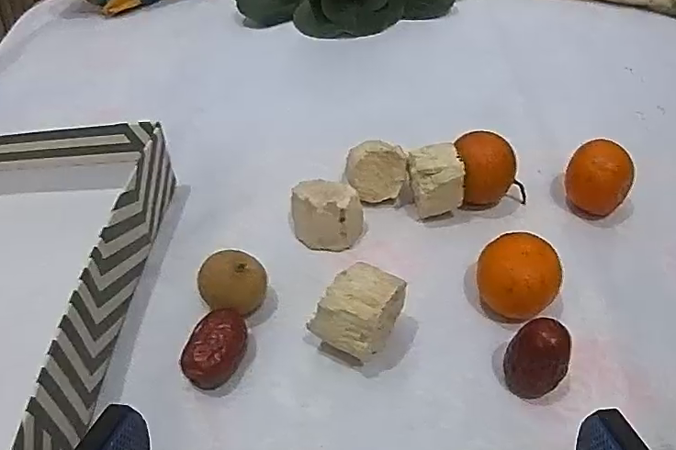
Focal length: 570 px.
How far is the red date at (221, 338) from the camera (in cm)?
19.7
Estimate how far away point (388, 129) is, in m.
0.291
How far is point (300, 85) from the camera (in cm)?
32.4
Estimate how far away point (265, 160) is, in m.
0.274
